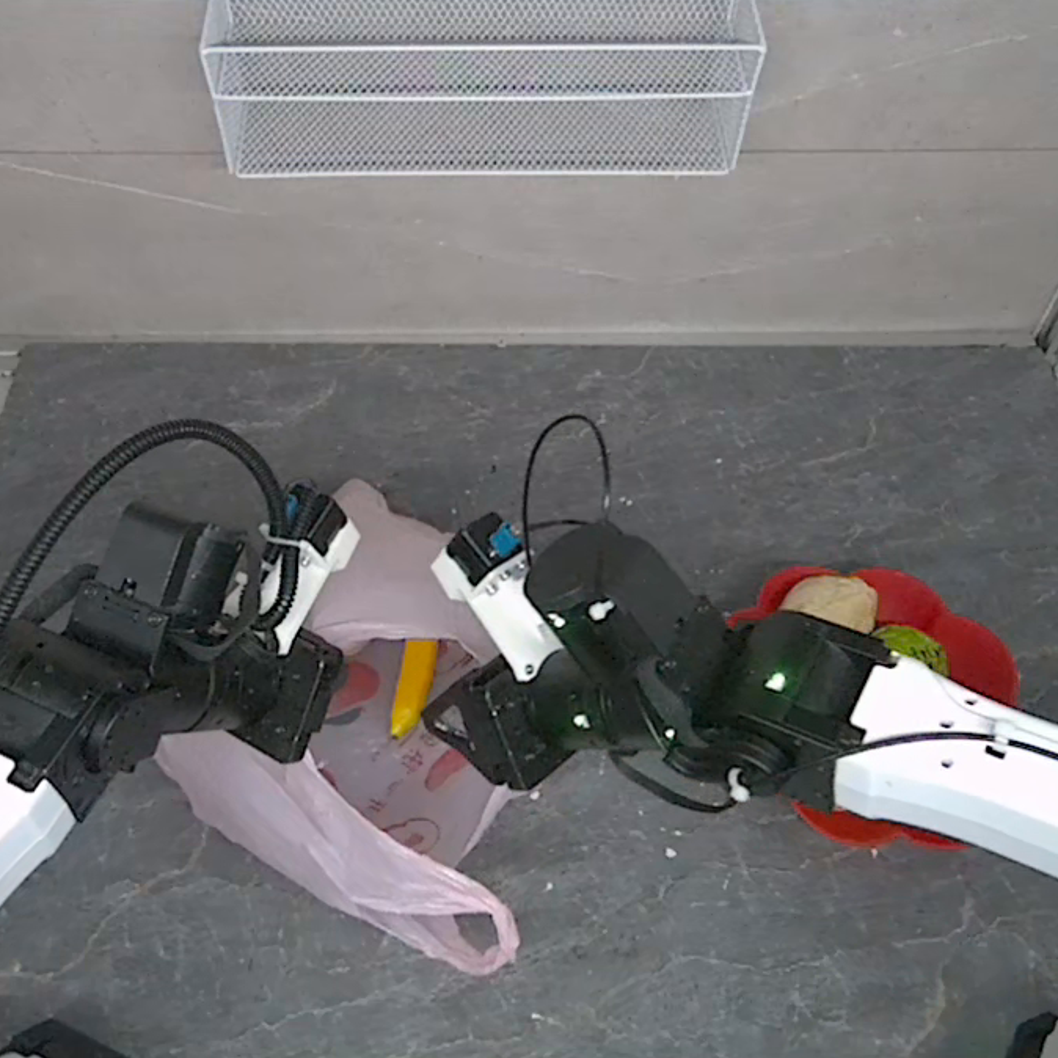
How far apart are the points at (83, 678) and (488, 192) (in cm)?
74.3
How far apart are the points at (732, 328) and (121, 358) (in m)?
0.666
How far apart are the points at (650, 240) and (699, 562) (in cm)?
33.5
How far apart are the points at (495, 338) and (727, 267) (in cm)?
25.7
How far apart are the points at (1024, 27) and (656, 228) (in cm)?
36.6
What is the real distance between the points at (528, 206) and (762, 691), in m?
0.732
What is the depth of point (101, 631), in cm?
55.4
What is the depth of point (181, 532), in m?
0.549
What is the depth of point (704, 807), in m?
0.626
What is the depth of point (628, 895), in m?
0.862
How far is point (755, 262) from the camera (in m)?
1.188
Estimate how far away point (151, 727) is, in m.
0.533
